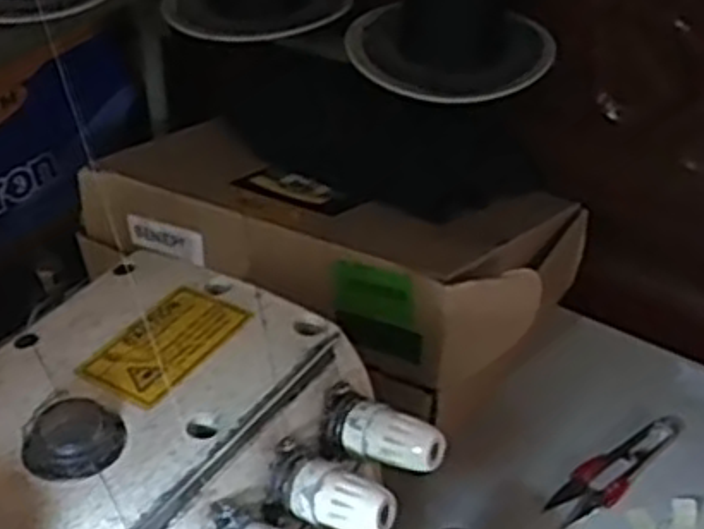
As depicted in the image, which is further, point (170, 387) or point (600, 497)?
point (600, 497)

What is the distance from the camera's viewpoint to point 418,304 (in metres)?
0.509

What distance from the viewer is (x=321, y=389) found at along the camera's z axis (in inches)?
14.71

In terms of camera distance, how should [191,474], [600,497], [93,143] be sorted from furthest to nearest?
1. [93,143]
2. [600,497]
3. [191,474]

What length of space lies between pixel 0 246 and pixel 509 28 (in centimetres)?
37.0

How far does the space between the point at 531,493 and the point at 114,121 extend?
41.5 cm

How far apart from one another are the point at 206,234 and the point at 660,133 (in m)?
0.278

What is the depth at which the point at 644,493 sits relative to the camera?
0.553 m

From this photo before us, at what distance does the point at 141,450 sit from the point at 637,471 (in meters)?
0.335

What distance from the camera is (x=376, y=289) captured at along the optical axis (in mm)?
521

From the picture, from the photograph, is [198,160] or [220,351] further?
[198,160]

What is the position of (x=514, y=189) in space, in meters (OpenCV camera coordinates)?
(0.106, -0.049, 0.641)

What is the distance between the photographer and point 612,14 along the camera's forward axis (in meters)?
0.572

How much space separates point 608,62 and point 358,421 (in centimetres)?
32.2

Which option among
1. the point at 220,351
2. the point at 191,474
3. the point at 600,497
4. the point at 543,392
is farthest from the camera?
the point at 543,392

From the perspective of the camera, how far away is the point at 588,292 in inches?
26.20

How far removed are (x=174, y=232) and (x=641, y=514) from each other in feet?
1.024

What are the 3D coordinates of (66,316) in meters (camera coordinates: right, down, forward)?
(-0.118, 0.022, 0.396)

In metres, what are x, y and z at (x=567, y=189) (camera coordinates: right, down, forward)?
(0.140, -0.049, 0.642)

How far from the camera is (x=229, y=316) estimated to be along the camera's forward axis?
38.3cm

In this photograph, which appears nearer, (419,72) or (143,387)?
(143,387)

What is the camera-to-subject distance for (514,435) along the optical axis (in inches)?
22.80

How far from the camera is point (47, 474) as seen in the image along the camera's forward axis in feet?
1.056
